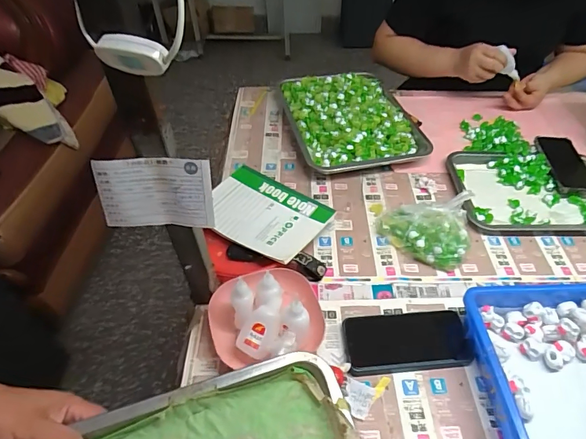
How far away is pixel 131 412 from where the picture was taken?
0.384 metres

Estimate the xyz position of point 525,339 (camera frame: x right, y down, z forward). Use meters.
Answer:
(0.305, 0.157, 0.510)

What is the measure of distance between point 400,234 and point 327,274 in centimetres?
14.0

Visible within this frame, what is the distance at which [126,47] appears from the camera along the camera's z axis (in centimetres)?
29.0

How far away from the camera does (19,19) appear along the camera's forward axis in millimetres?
1253

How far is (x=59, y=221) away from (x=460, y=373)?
1.111m

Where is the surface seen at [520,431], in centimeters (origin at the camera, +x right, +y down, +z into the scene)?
(24.0, 22.4, 41.1)

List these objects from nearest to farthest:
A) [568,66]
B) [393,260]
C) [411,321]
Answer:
[411,321]
[393,260]
[568,66]

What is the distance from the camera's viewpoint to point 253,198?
2.238ft

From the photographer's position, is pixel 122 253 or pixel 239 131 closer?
pixel 239 131

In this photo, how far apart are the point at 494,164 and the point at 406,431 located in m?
0.551

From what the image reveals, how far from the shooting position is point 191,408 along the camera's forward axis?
0.396 m

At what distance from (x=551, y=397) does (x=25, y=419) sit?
555 mm

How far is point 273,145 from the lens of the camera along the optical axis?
845mm

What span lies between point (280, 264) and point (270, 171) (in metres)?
0.263

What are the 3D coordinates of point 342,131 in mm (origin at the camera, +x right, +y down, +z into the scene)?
(102, -180, 819)

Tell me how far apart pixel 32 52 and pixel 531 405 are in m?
1.515

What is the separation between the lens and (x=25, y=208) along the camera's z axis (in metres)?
1.117

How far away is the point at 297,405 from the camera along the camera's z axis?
407 mm

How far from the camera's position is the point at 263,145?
2.763 ft

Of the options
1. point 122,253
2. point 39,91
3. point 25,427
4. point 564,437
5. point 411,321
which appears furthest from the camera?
point 122,253

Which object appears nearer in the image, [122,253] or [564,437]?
[564,437]

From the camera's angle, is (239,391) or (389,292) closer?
(239,391)
